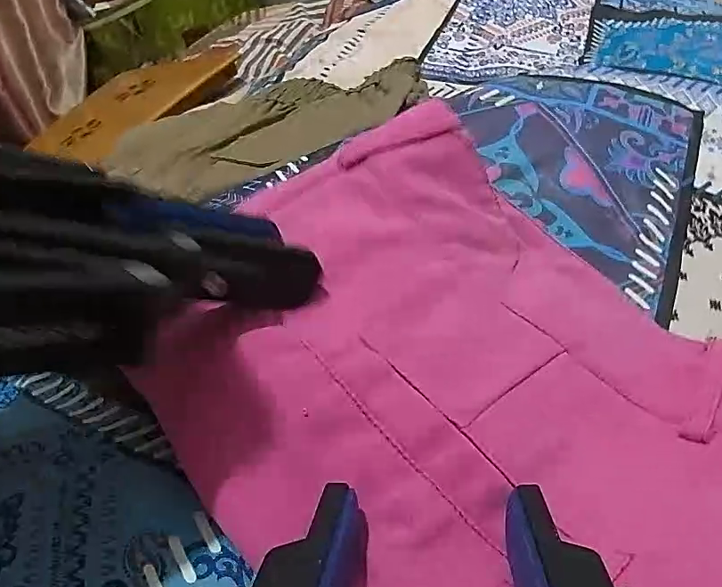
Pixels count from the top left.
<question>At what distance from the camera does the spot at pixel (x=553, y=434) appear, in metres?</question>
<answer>0.139 m, roughly.</answer>
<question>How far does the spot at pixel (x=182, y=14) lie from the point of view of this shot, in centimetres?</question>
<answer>It's roughly 146.1 cm from the lens.</answer>
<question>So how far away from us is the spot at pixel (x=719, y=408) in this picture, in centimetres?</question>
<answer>13.8 cm or so.</answer>
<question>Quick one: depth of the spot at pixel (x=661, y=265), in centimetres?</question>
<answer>The depth is 24.1 cm.</answer>
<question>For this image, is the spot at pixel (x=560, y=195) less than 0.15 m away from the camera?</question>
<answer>No</answer>
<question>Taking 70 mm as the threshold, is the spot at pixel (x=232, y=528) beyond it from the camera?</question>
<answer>Yes</answer>
